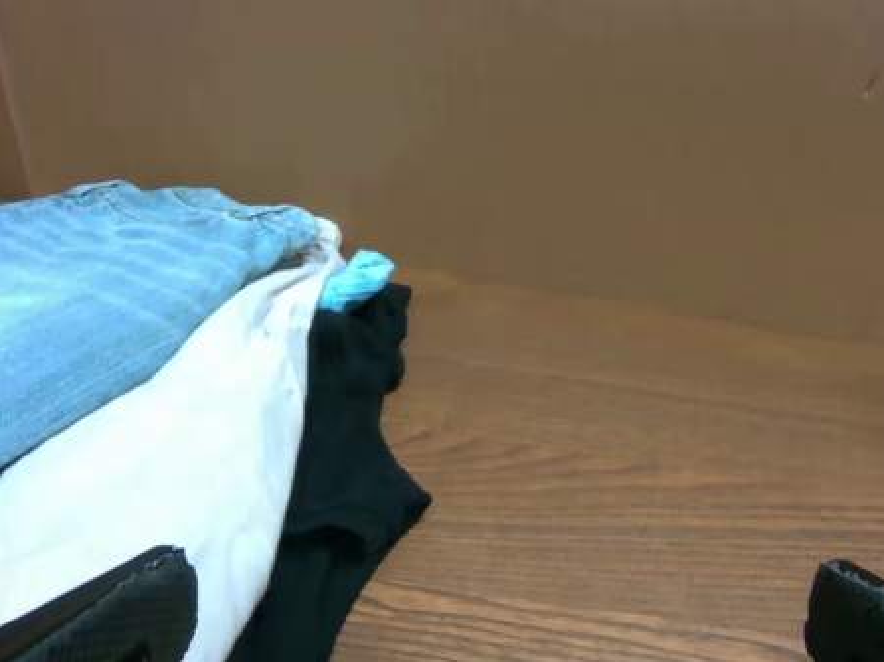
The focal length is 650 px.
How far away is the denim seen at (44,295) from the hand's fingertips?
About 356 millimeters
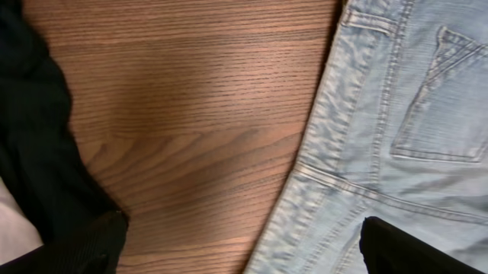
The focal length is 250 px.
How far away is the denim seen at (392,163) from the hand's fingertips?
About 244 millimeters
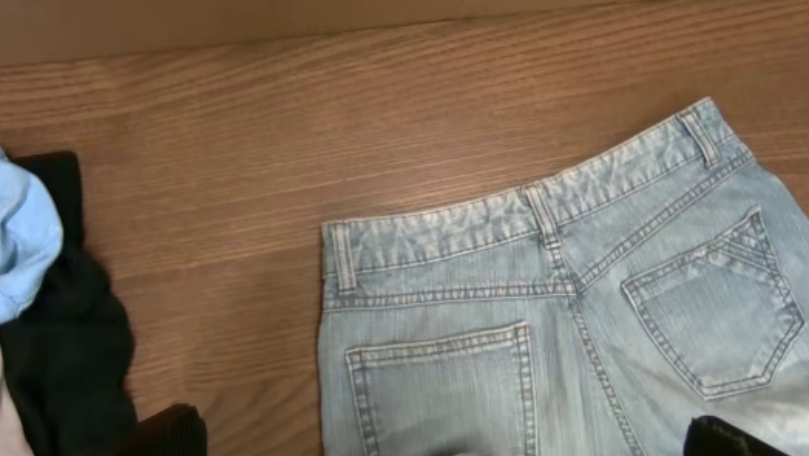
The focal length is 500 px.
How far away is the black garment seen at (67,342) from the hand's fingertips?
About 332 millimeters
